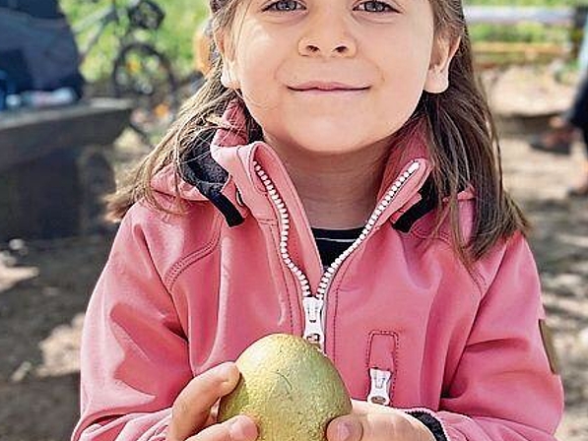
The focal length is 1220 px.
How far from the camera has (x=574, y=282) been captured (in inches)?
238

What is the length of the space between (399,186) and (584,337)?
140 inches

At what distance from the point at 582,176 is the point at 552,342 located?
6325 millimetres

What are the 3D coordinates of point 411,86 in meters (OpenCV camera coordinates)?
(0.17, -0.20, 1.79)

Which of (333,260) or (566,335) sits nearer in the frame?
(333,260)

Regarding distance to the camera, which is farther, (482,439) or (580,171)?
(580,171)

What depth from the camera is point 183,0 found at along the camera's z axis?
901 centimetres

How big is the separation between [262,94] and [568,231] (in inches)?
220

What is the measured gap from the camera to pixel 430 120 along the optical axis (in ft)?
6.53

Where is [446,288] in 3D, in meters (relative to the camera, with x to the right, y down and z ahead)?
(0.23, 0.10, 1.84)

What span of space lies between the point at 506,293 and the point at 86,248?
4.97 metres

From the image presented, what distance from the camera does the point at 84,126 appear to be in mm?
5971

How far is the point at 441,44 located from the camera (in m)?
1.94

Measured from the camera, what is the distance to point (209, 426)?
160cm

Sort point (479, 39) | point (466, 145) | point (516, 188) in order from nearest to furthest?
point (466, 145), point (516, 188), point (479, 39)

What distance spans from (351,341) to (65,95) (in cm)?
486

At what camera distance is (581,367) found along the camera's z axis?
4813 millimetres

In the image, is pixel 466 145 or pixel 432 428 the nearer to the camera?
pixel 432 428

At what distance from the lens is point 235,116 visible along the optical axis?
6.49ft

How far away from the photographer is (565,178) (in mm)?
8738

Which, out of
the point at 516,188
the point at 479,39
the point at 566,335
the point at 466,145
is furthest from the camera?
the point at 479,39

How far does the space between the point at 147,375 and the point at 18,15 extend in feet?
16.5

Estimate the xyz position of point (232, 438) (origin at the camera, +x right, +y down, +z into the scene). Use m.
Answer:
(-0.08, 0.27, 1.51)
